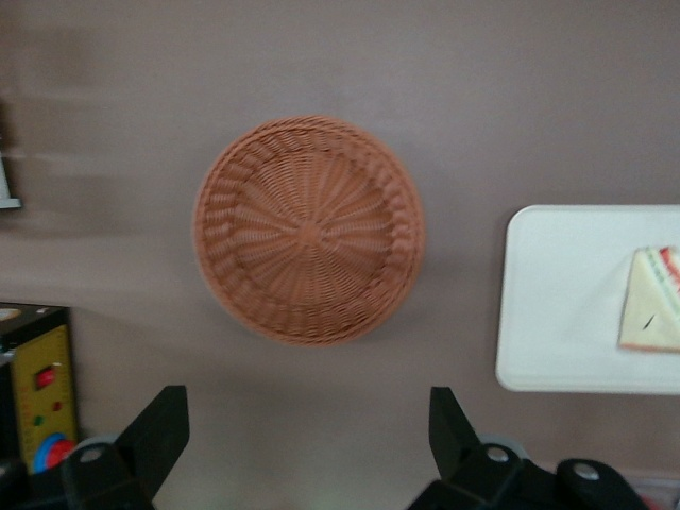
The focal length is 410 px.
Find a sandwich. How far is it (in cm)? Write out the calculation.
Position in the image: (650, 312)
Opposite edges: (649, 248), (649, 350)
Span in pixels = 350 - 248 = 102 px
Real span ~ 14.7 cm
Depth = focal length * real span / span in pixels = 410 * 14.7 / 102 = 59.1 cm
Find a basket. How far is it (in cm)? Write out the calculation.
Position in the image: (308, 228)
Opposite edges: (214, 164), (404, 297)
Span in pixels = sqrt((404 - 214)**2 + (297 - 164)**2) = 232 px
Real span ~ 29.0 cm
Depth = focal length * real span / span in pixels = 410 * 29.0 / 232 = 51.2 cm
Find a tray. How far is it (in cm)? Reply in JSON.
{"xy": [551, 308], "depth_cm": 57.5}
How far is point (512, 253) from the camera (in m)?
0.561
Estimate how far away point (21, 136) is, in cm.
57.0
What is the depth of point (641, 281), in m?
0.560
